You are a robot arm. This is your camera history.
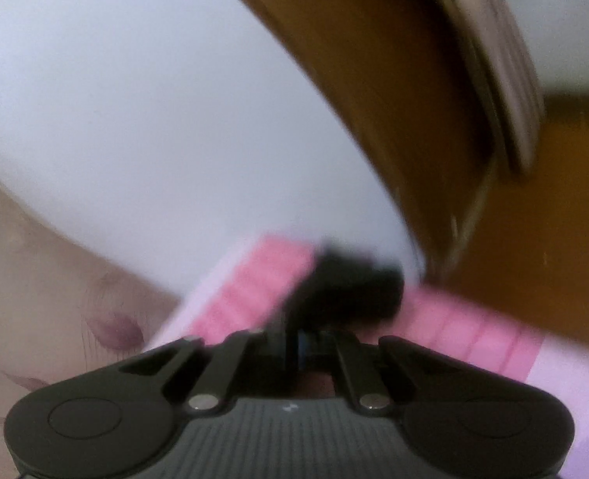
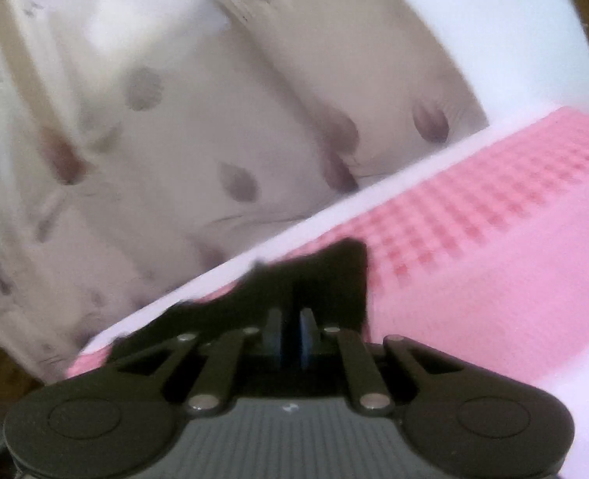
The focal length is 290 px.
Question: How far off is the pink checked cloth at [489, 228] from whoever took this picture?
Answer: 20.9 cm

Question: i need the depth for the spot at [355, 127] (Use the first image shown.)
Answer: 48.3 cm

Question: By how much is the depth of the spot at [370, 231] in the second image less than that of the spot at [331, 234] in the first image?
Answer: 18.3 cm

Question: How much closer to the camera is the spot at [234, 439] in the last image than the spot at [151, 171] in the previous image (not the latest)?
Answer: 29.4 cm

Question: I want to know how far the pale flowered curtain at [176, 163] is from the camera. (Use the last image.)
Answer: 44.7 cm

